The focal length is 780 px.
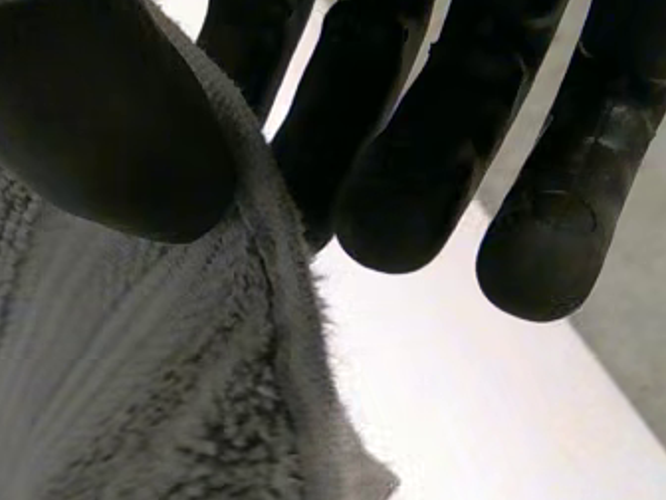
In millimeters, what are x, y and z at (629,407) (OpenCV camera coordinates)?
(271, 145, 719)

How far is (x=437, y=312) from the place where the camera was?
22.66 inches

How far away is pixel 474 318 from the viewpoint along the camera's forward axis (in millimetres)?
612

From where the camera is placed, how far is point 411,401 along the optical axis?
19.03 inches

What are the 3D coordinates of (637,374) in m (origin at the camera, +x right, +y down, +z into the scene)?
(0.281, 0.116, 0.729)

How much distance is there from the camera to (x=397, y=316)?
20.97 inches

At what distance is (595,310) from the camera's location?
74.0 centimetres

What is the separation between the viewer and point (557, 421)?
602 millimetres

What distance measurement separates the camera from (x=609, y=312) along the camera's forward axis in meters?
0.73

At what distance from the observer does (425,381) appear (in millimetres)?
507

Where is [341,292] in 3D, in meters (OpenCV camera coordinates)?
(0.005, 0.028, 0.506)

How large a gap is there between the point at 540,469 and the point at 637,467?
0.16 metres

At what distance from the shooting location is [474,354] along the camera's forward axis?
22.71 inches
